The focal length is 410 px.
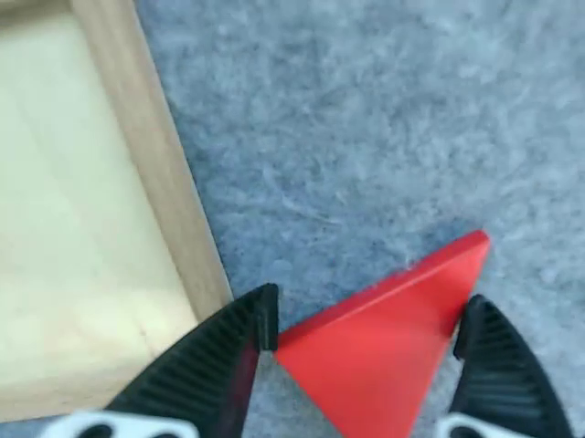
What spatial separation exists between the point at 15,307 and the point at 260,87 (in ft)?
0.324

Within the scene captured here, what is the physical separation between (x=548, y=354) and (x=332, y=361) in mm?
68

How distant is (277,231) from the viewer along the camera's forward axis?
11.5 centimetres

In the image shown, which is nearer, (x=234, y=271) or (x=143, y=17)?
(x=143, y=17)

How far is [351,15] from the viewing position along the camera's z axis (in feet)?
0.310

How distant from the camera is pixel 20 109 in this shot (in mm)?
103

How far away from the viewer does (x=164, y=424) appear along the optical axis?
0.240ft

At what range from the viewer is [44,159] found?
0.352 ft

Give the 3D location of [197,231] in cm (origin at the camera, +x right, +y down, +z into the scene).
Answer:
(-2.8, 0.3, 11.0)

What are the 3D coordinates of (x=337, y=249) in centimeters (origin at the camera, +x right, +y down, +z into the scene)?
(1.0, 0.9, 11.7)

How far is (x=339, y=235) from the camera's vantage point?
0.378ft

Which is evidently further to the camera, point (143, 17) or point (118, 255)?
point (118, 255)

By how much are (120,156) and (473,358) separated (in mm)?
97

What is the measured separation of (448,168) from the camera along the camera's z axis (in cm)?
10.7

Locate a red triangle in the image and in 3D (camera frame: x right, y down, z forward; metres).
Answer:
(385,342), at (0.024, 0.036, 0.120)

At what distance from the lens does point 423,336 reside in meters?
0.119

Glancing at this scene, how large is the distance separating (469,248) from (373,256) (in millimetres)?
25
